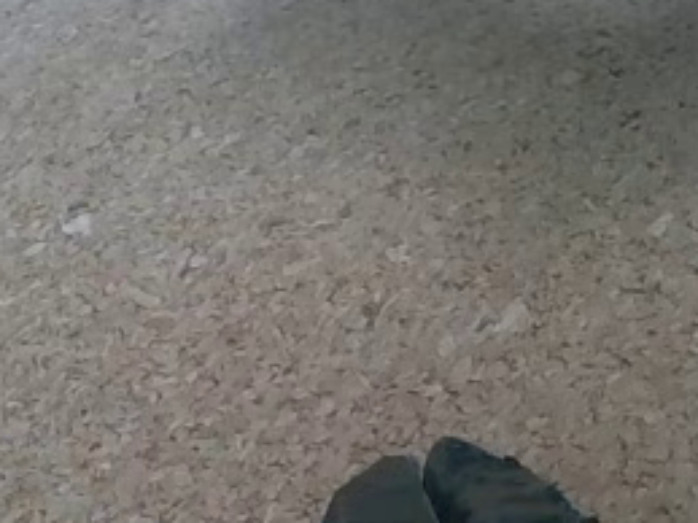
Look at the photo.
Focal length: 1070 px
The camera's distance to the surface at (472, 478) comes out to 9.2 cm.
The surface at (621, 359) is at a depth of 11.9 cm.
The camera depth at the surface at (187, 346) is 12.8 cm.
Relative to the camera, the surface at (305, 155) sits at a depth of 15.4 cm.
